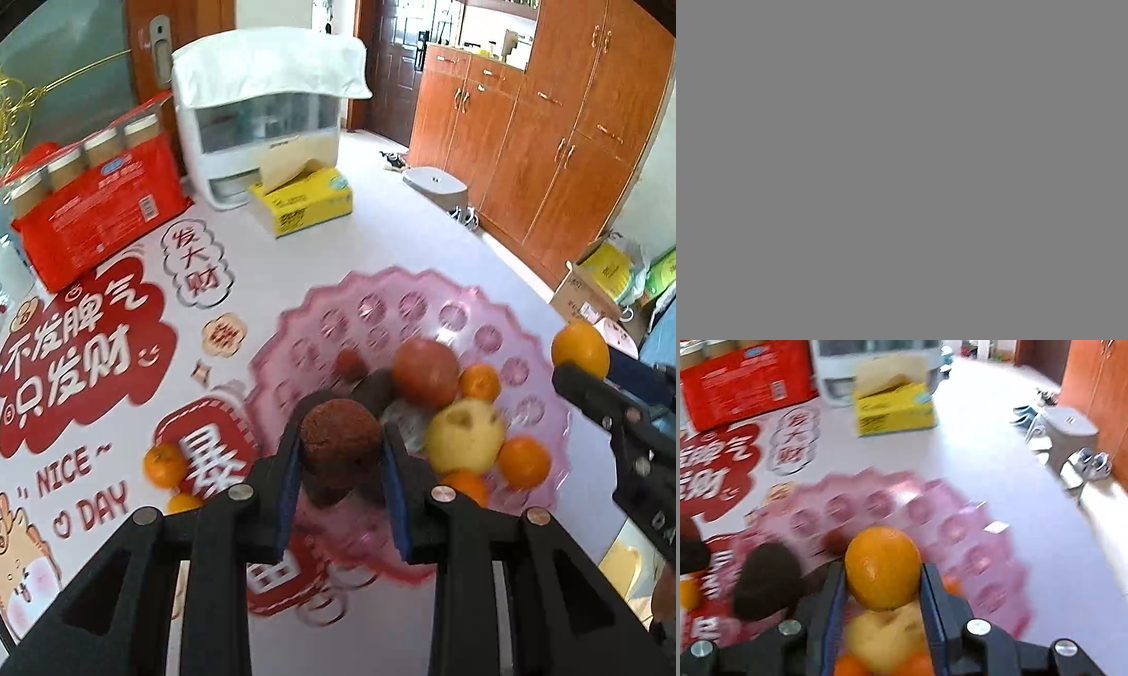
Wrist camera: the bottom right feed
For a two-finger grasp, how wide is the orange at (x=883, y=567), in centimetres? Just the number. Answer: 3.0
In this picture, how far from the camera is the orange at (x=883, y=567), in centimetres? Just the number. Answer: 11.1
